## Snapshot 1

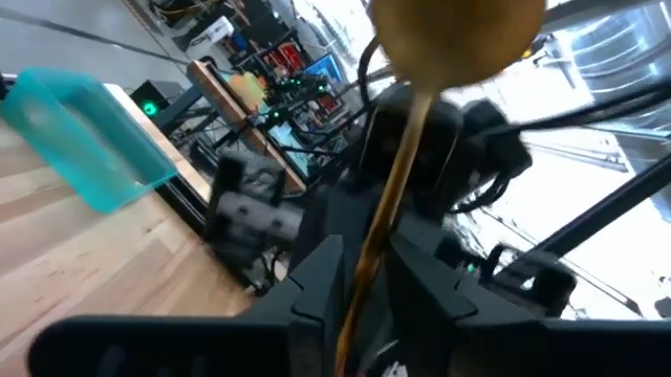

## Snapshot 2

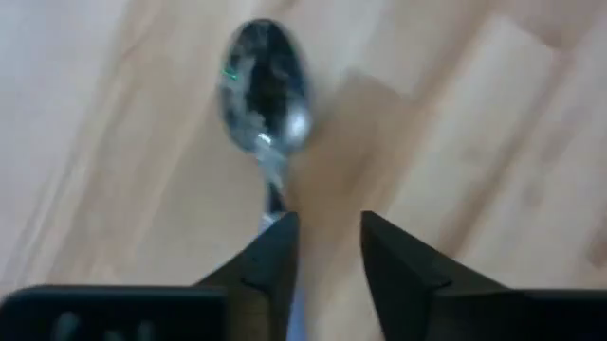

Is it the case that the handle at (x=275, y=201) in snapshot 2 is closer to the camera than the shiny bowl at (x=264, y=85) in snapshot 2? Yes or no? no
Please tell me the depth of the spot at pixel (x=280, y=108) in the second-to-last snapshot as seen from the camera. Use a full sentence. Seen from the camera, the spot at pixel (x=280, y=108) in the second-to-last snapshot lies at a depth of 1.77 meters.
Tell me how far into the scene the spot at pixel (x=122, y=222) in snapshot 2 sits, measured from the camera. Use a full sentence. From where the picture was taken, the spot at pixel (x=122, y=222) in snapshot 2 is about 0.13 meters away.
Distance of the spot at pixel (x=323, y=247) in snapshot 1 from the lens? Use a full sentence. Relative to the camera, the spot at pixel (x=323, y=247) in snapshot 1 sits at a depth of 0.09 meters.
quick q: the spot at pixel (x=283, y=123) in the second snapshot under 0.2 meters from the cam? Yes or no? yes
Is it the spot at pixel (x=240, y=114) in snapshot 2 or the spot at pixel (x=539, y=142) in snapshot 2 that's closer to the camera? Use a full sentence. Between the spot at pixel (x=240, y=114) in snapshot 2 and the spot at pixel (x=539, y=142) in snapshot 2, the one that comes first in depth is the spot at pixel (x=240, y=114) in snapshot 2.
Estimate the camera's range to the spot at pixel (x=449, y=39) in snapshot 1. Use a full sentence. Measured from the camera, the spot at pixel (x=449, y=39) in snapshot 1 is 0.07 meters away.
